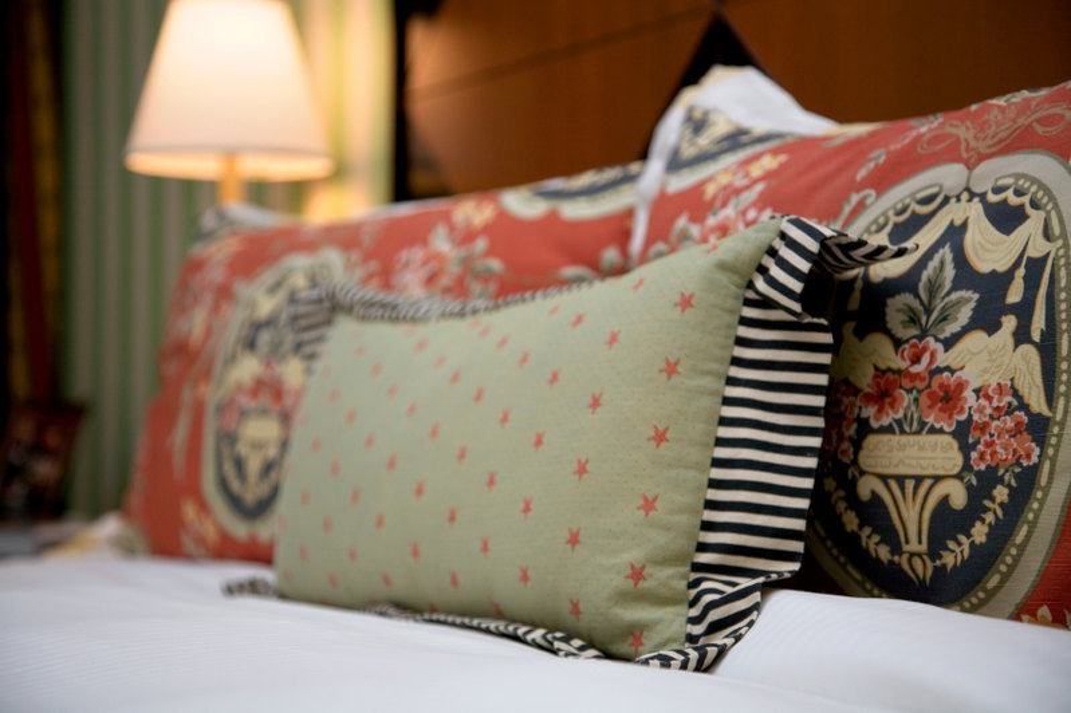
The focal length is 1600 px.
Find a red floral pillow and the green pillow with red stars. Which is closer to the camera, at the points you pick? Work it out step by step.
Red floral pillow: at (266, 361), depth ~ 151.5 cm
Green pillow with red stars: at (544, 457), depth ~ 102.4 cm
Compare the depths: 102.4 < 151.5
Closer: green pillow with red stars
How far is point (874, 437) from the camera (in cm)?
101.3
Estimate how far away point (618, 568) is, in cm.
96.7
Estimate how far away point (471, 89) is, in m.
1.985
